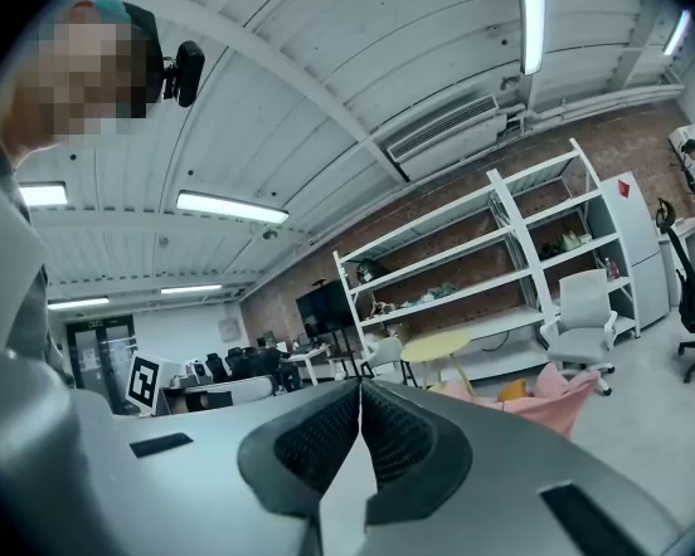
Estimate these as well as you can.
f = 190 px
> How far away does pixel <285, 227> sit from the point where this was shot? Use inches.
Around 124.1 inches.
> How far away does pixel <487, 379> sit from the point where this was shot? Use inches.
Around 62.0 inches.
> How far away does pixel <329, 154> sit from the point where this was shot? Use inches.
Around 75.8 inches.
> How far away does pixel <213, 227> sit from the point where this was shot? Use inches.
Around 88.3 inches.
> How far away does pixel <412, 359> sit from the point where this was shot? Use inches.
Around 49.5 inches.
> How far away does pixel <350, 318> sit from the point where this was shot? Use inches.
Around 104.4 inches.
